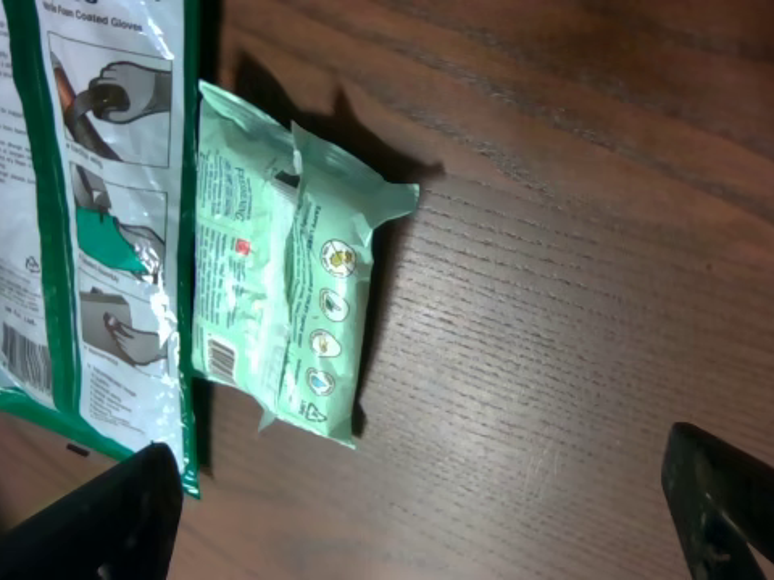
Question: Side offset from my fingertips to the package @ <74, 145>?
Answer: 13.0 cm to the left

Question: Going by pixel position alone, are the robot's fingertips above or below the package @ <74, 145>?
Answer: below

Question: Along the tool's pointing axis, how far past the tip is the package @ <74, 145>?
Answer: about 13.3 cm

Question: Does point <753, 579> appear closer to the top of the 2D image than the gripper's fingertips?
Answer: no

